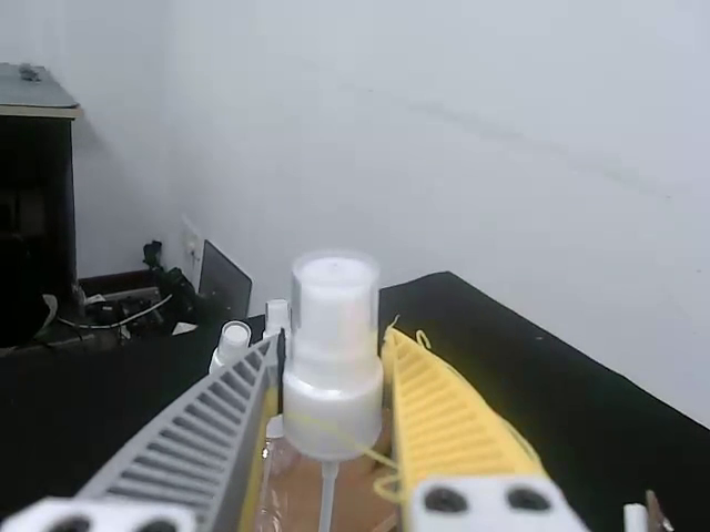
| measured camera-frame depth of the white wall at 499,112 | 72.0 cm |
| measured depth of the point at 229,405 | 9.9 cm |
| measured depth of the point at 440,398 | 10.3 cm |
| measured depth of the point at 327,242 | 107.8 cm |
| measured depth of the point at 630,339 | 62.8 cm |
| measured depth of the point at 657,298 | 59.7 cm |
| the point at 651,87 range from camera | 57.0 cm |
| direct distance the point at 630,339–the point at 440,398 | 62.9 cm |
